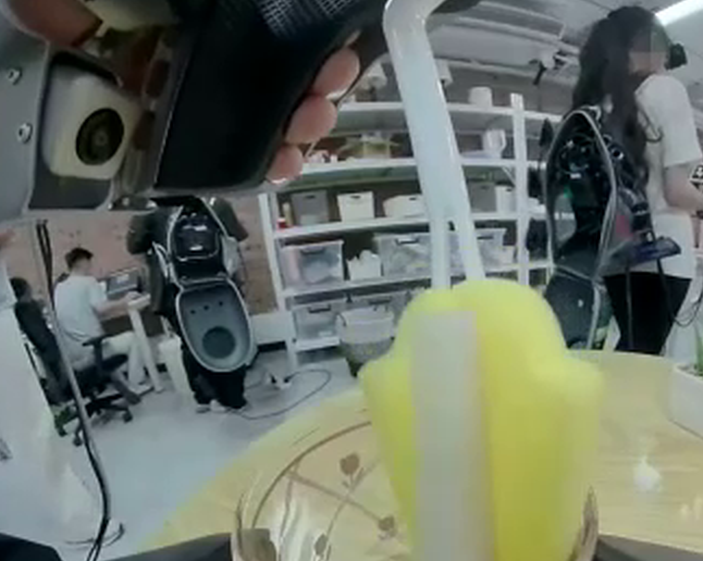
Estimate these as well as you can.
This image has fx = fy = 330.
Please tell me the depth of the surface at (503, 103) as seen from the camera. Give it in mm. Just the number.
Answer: 2985
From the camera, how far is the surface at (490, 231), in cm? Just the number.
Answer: 242.8
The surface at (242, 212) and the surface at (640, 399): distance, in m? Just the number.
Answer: 3.236
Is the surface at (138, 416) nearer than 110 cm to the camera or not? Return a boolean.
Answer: false
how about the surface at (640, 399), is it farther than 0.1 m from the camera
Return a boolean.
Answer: true
